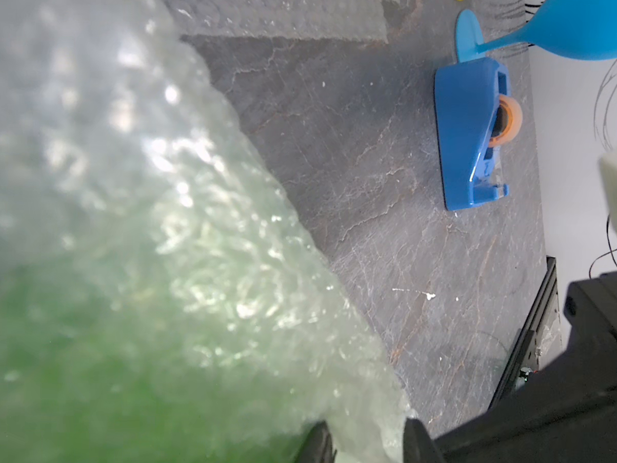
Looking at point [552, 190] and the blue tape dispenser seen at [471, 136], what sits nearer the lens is the blue tape dispenser seen at [471, 136].
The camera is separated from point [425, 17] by 27.3 centimetres.
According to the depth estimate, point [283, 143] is 17.8 centimetres from the camera.
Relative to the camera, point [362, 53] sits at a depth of 21.5 centimetres.
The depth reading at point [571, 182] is 54.3 centimetres.
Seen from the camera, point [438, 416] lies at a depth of 28.9 centimetres.
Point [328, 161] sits 19.9 centimetres from the camera.
